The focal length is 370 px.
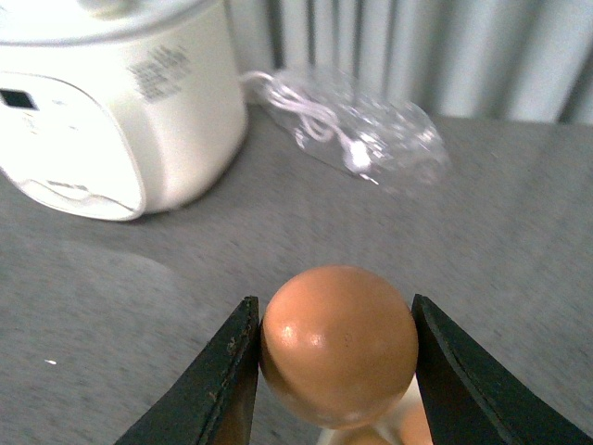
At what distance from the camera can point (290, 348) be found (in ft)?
0.28

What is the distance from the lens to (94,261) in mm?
359

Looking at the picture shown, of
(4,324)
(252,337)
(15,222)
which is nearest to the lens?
(252,337)

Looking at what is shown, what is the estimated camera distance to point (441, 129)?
19.28 inches

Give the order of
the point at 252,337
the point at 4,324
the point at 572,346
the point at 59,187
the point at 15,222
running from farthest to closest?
the point at 15,222, the point at 59,187, the point at 4,324, the point at 572,346, the point at 252,337

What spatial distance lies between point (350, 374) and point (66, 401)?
0.26m

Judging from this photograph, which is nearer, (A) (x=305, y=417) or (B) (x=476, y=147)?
(A) (x=305, y=417)

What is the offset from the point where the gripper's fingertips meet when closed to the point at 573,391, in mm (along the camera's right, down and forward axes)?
(173, 85, 140)

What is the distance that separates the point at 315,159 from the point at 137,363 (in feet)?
0.97

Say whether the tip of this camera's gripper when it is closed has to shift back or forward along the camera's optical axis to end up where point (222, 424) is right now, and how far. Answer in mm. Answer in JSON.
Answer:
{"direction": "back", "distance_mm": 34}

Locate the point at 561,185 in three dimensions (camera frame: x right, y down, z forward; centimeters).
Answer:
(28.7, -4.5, 39.7)

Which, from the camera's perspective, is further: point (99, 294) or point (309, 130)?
point (309, 130)

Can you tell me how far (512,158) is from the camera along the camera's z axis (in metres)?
0.43

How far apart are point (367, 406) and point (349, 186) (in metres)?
0.35

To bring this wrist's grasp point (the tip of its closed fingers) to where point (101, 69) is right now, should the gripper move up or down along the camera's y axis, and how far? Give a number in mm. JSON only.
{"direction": "up", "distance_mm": 133}

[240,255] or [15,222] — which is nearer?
[240,255]

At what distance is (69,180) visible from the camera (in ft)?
1.09

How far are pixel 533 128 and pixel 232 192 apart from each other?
15.73 inches

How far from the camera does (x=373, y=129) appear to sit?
0.43 metres

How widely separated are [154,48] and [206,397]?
0.28 m

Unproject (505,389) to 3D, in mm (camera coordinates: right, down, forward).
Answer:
(38, 30, 67)

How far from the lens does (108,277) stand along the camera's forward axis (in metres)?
0.34

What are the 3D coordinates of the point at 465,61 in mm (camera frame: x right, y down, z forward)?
(191, -188, 415)

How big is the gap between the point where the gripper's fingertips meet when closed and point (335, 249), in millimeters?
249

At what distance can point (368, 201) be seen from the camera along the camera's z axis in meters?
0.40

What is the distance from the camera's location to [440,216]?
371mm

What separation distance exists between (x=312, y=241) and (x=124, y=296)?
0.18m
